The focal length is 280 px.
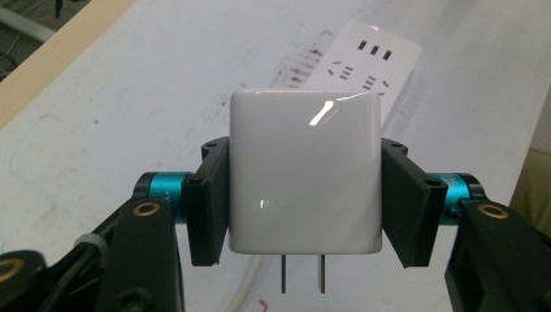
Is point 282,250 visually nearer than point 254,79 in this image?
Yes

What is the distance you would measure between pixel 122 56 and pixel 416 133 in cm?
36.3

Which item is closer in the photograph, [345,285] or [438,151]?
[345,285]

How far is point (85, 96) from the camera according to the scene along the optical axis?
338mm

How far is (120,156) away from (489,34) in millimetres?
446

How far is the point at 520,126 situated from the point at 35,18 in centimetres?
173.2

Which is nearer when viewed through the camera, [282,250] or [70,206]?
[282,250]

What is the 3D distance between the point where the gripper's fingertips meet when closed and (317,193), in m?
0.026

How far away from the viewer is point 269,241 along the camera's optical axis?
0.089 metres

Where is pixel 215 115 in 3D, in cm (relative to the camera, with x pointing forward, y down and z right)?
(31.5, -4.6, -6.8)

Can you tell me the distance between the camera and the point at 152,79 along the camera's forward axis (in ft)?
1.116

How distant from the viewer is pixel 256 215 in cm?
8.9

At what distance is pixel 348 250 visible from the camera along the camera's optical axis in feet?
0.290

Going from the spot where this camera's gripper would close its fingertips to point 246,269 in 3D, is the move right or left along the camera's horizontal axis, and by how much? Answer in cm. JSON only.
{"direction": "left", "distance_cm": 3.6}

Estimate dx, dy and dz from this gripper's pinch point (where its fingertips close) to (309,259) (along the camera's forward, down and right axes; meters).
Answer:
(0.136, 0.084, 0.021)

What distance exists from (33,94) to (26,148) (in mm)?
77

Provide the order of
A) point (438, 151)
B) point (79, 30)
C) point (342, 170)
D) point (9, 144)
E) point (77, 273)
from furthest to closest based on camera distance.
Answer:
point (79, 30)
point (9, 144)
point (438, 151)
point (342, 170)
point (77, 273)

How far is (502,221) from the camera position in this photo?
67mm

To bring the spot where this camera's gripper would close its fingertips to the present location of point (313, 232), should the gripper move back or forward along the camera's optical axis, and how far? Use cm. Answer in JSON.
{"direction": "back", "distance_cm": 2.5}

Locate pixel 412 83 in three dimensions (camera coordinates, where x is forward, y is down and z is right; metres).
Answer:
(0.314, -0.081, 0.153)

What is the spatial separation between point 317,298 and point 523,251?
20.6 cm

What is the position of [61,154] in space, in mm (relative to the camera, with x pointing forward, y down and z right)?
(310, -2, -237)

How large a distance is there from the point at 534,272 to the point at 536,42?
398 millimetres

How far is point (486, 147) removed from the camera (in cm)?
28.0

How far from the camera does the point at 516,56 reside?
317mm

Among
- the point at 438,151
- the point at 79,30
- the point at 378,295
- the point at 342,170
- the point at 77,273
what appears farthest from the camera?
the point at 79,30

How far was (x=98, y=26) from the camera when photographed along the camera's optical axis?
38.3 cm
